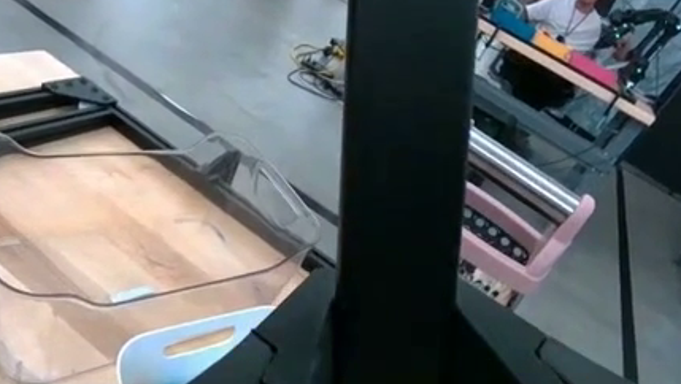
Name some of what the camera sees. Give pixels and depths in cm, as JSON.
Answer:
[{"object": "cluttered workbench", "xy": [561, 57], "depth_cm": 285.7}]

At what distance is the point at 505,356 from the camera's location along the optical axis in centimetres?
6.7

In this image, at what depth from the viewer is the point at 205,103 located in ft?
8.730

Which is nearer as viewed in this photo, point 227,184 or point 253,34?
point 227,184

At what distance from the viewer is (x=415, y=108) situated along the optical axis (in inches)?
3.19

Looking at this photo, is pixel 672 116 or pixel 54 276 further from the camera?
pixel 672 116

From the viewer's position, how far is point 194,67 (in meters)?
2.951

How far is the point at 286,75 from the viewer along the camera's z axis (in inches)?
133.62

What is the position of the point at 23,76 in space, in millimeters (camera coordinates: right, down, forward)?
(-388, -141, 626)

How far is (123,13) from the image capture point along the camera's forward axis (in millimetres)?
3137

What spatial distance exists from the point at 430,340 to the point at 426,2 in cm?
5.4

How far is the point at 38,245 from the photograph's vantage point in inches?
17.81

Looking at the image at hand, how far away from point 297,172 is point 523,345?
2.430 meters

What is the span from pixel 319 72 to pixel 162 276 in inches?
128.54

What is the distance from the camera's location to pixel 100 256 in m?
0.471

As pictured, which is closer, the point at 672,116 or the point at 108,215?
the point at 108,215

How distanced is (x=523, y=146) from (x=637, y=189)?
66.64 inches

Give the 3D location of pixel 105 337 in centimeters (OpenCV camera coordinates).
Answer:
(-18.9, 11.7, 40.9)
